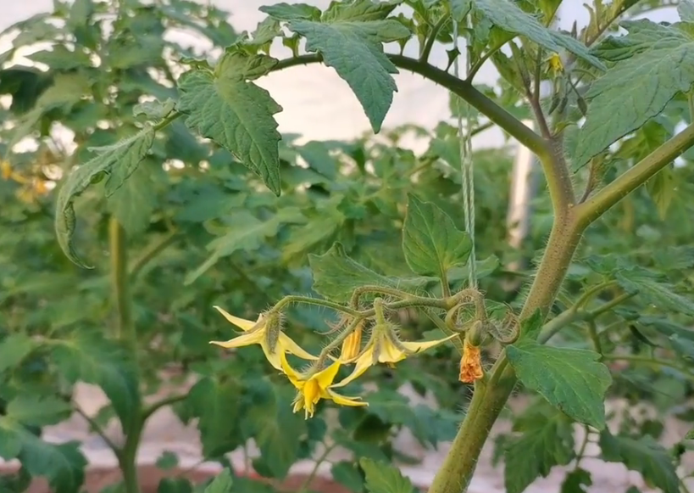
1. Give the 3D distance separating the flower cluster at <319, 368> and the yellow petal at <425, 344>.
Just about 3.5 centimeters.
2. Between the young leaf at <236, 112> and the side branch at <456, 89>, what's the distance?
My estimate is 8.6 centimeters.
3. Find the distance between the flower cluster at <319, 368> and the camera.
31.2 centimeters, roughly.
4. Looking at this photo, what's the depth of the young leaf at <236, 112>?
About 30.8 centimeters.
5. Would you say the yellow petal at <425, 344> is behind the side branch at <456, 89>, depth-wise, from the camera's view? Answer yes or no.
No
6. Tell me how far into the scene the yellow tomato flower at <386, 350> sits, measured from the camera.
Close to 30.2 centimeters.
